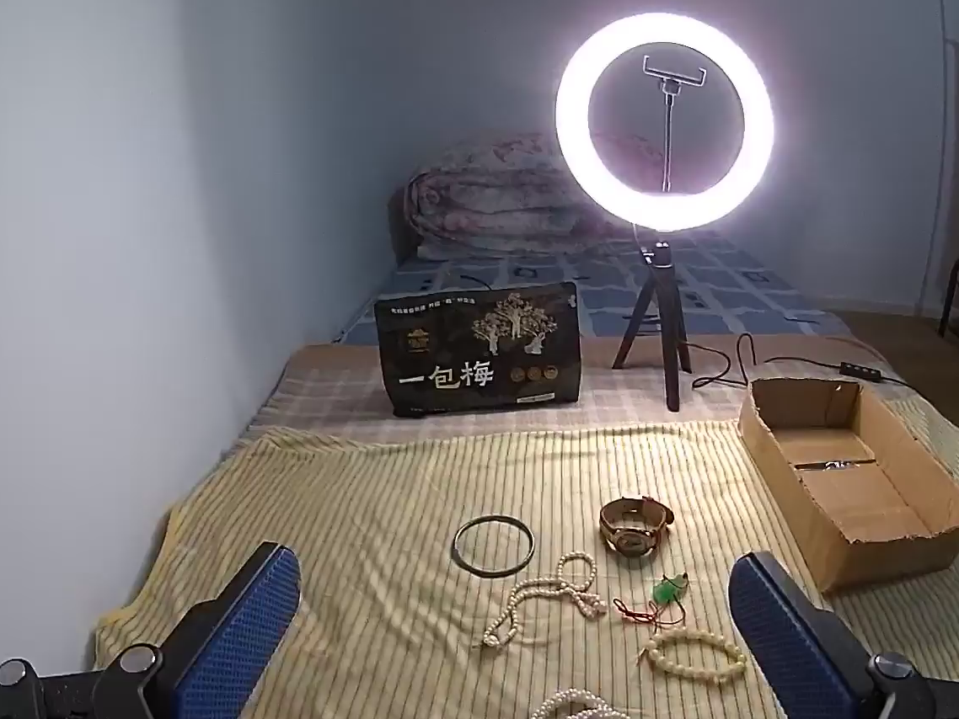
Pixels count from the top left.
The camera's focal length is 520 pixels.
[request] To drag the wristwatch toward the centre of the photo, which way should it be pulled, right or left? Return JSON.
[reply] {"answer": "left"}
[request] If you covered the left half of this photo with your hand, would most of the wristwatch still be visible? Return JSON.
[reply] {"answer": "yes"}
